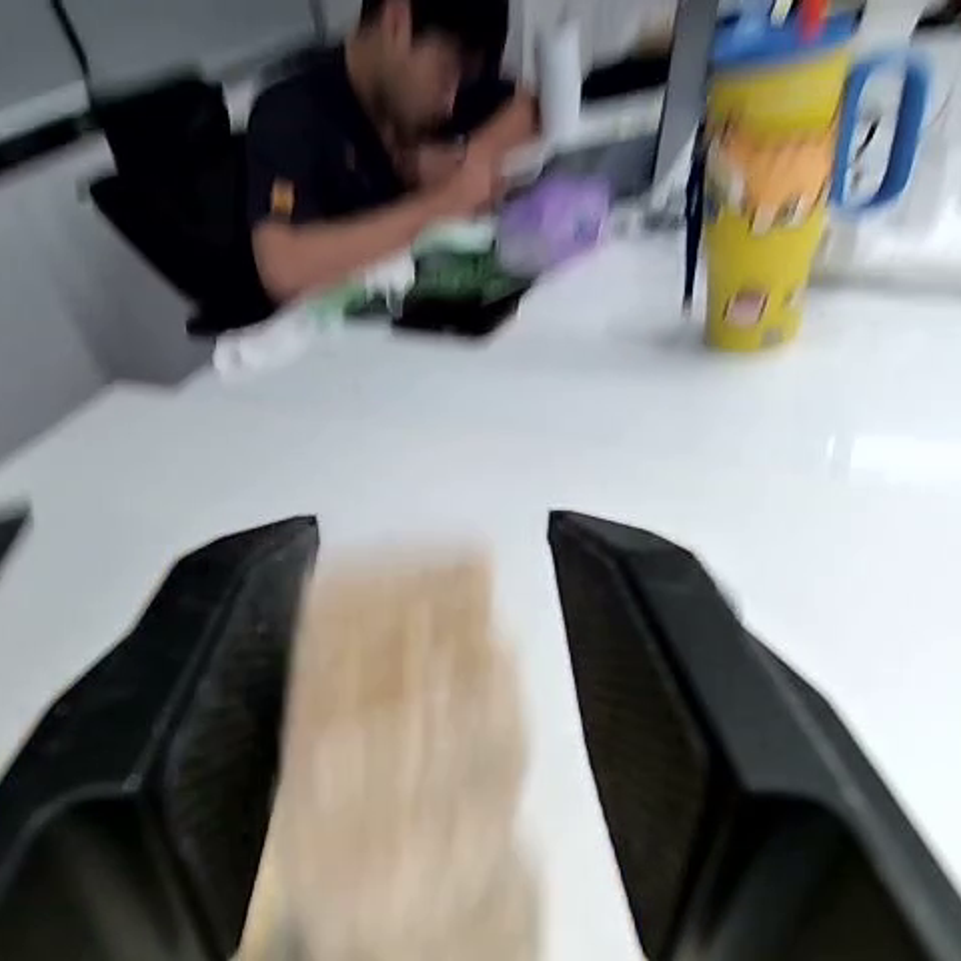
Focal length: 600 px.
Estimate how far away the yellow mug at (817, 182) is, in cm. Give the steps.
True span ≈ 13.6 cm
Endpoints: (703, 182), (905, 182)
Apparent span = 905 - 703 = 202 px
Distance = focal length × true span / apparent span = 600 × 13.6 / 202 = 40.4 cm
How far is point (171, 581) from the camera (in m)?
0.071
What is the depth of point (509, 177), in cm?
102.6
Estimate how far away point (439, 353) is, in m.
0.660
